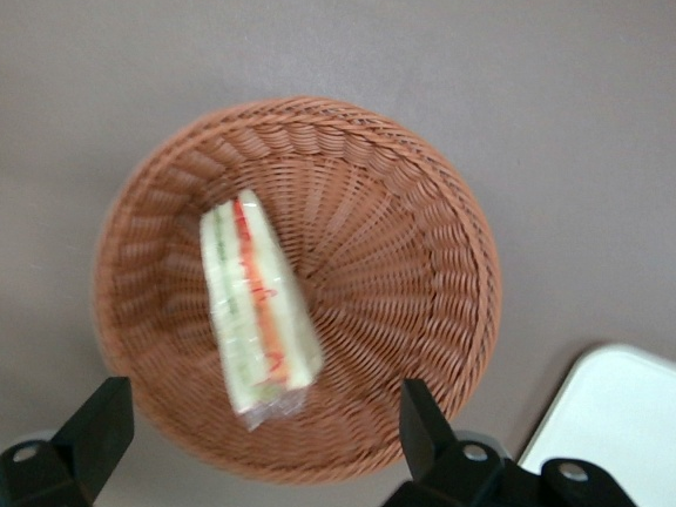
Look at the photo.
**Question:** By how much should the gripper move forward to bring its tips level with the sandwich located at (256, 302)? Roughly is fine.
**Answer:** Approx. 0.12 m.

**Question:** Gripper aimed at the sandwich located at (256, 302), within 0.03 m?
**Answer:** Yes.

